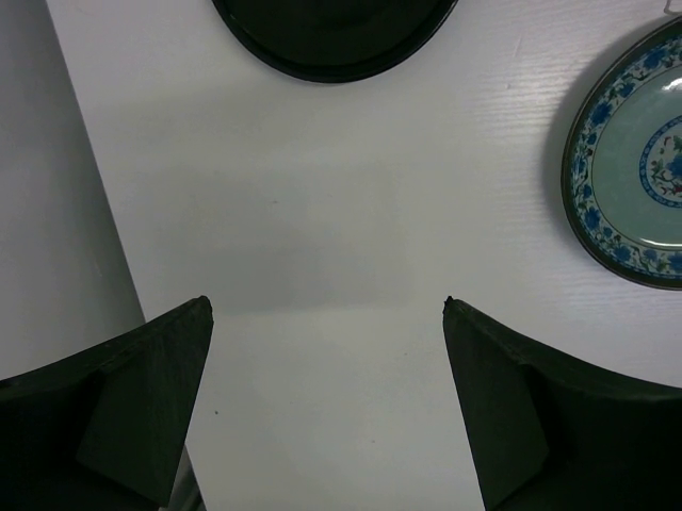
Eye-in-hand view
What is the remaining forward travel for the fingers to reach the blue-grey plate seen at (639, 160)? 11.1 centimetres.
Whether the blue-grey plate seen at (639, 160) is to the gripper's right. Yes.
